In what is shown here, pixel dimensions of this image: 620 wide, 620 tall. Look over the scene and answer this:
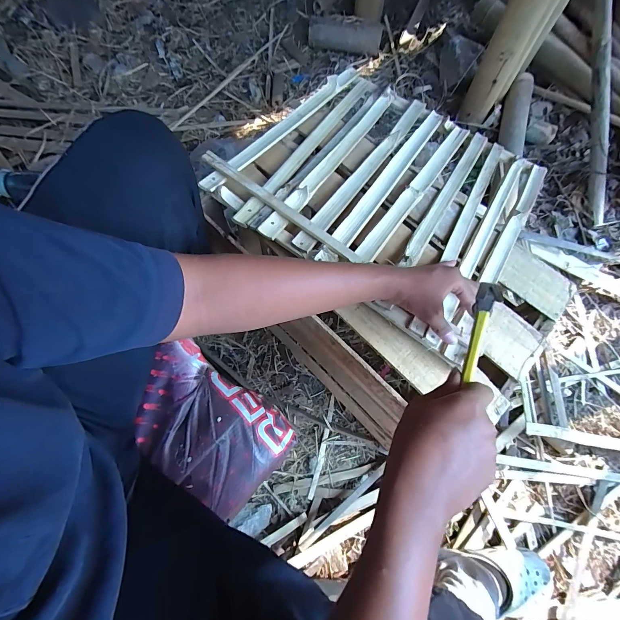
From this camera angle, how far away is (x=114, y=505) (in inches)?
11.38

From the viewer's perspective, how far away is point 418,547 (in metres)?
0.229

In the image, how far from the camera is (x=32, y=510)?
199mm

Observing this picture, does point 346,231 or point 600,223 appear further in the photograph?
point 600,223

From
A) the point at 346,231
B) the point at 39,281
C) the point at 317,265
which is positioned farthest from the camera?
the point at 346,231

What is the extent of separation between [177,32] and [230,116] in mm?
426

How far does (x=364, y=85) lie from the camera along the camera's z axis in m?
0.681

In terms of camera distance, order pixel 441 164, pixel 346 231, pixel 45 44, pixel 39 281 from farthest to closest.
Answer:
pixel 45 44
pixel 441 164
pixel 346 231
pixel 39 281

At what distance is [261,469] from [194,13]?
159.6 centimetres

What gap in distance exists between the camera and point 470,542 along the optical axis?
0.662m

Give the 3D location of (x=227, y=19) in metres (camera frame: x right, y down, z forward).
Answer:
(-0.304, -1.076, 1.146)

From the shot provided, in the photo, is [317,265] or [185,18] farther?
[185,18]

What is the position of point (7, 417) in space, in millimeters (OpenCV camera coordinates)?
(-203, 72, 214)

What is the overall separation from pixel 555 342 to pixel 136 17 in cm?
172.1

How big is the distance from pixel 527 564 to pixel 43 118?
5.249 ft

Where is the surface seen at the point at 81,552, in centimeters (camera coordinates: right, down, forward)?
(-17.4, 18.5, 24.3)

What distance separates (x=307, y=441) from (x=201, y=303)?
0.552 meters

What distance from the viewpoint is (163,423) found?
1.687 feet

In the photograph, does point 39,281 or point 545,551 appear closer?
point 39,281

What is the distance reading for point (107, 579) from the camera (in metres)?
0.234

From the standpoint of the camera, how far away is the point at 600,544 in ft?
2.258

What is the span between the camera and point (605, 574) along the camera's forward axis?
2.183 feet

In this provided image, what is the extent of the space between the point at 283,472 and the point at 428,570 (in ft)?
1.866
